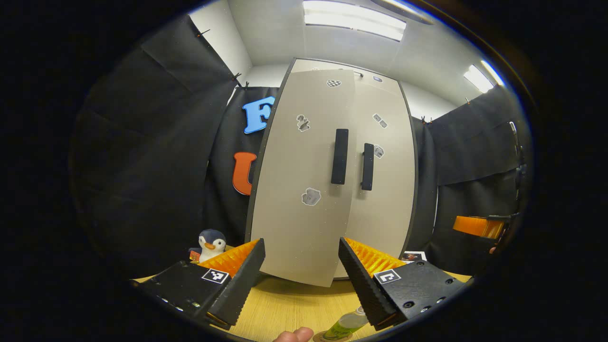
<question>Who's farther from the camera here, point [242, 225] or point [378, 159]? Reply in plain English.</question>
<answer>point [242, 225]</answer>
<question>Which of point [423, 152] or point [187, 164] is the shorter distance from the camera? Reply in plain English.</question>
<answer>That's point [187, 164].</answer>
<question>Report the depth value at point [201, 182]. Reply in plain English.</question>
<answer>Roughly 32.2 inches from the viewpoint.</answer>
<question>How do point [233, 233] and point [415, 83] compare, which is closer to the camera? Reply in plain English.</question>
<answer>Point [233, 233] is the nearer one.</answer>
